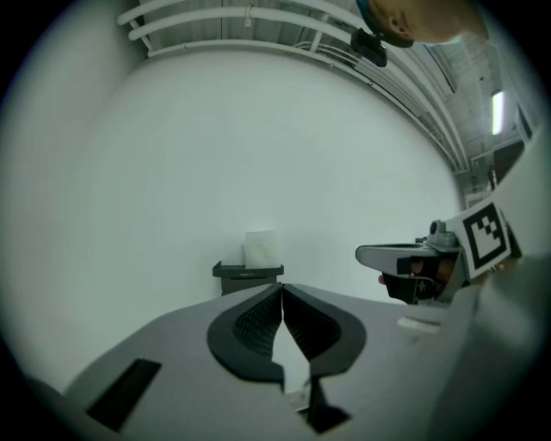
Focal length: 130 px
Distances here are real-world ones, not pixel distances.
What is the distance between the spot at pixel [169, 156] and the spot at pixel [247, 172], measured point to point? 0.311 meters
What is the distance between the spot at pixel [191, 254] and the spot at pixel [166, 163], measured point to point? 0.342 meters
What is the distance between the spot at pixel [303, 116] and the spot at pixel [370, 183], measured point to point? 0.447 meters
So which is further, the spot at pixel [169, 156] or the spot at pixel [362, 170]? Looks like the spot at pixel [362, 170].
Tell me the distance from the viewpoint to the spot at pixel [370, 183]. I'd estimate 0.530 meters.
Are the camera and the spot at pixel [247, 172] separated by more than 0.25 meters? Yep
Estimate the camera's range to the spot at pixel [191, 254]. The camera is 0.352 meters from the spot at pixel [191, 254].
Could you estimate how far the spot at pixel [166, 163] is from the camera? I'd estimate 0.366 meters.
